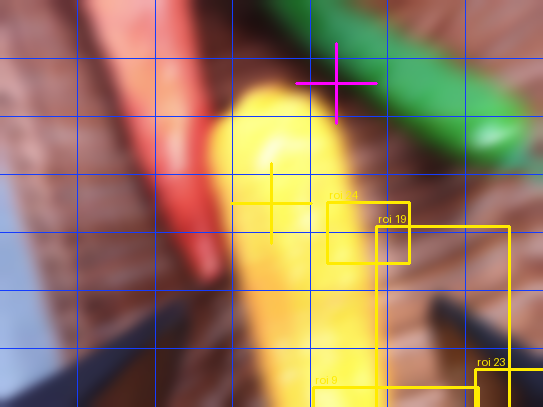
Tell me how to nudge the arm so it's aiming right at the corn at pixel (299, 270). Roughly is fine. 5 mm to the left and 3 mm up
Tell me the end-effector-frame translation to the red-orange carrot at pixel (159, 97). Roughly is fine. 56 mm to the left, 51 mm up and 56 mm forward
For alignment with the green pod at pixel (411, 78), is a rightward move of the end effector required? yes
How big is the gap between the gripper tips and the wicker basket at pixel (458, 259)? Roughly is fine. 88 mm
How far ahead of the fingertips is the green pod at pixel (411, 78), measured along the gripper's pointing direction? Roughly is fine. 68 mm
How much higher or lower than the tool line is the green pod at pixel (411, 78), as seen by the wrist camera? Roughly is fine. 57 mm up
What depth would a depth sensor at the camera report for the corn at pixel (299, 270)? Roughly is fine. 138 mm
